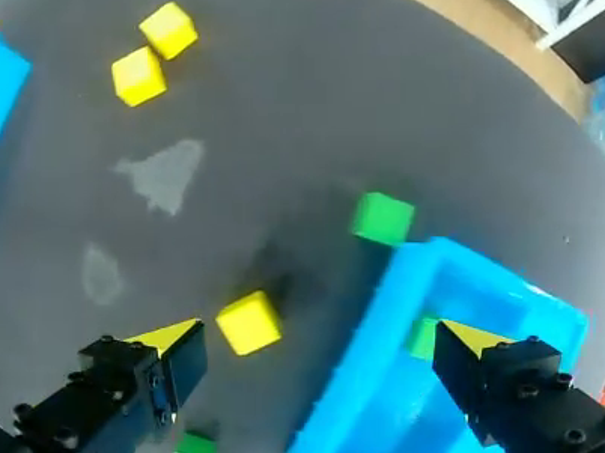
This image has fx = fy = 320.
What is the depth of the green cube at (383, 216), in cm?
20.6
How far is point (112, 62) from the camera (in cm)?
20.9
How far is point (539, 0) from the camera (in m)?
0.942
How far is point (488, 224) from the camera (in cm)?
24.4
